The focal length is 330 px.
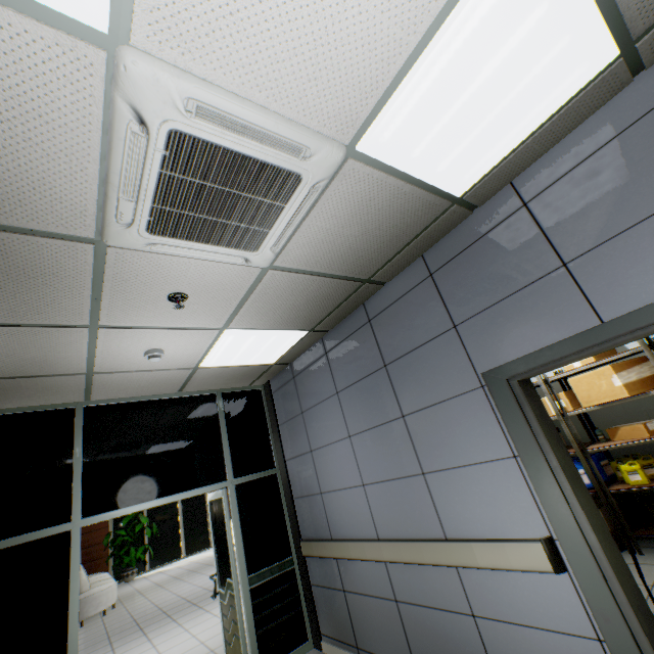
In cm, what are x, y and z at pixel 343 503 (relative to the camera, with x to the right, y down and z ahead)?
(18, 192, 357)

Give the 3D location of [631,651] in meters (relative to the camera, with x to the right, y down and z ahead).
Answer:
(1.57, 1.67, 1.69)

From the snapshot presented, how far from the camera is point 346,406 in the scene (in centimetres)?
356

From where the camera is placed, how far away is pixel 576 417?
16.4 ft

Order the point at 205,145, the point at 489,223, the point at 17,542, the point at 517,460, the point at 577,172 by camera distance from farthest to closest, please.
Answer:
the point at 17,542 → the point at 489,223 → the point at 517,460 → the point at 577,172 → the point at 205,145

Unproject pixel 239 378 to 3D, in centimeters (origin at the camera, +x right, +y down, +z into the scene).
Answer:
(-122, 72, 456)

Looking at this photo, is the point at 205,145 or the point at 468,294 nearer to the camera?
the point at 205,145

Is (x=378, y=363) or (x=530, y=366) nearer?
(x=530, y=366)

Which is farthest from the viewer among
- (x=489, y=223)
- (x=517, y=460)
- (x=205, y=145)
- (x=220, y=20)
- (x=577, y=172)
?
(x=489, y=223)

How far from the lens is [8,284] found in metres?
1.88

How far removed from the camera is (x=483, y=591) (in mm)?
2328

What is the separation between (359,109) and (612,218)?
4.97 feet

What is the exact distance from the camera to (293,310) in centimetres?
312

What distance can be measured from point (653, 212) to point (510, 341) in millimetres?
978

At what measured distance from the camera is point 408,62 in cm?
138

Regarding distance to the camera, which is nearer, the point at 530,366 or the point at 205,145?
the point at 205,145

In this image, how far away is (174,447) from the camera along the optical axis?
411cm

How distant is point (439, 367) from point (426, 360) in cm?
14

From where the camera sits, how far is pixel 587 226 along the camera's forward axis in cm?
190

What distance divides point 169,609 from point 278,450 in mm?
5751

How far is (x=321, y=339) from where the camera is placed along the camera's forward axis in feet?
13.0

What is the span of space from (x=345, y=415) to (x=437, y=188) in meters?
2.42

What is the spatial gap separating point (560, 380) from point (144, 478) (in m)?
5.98
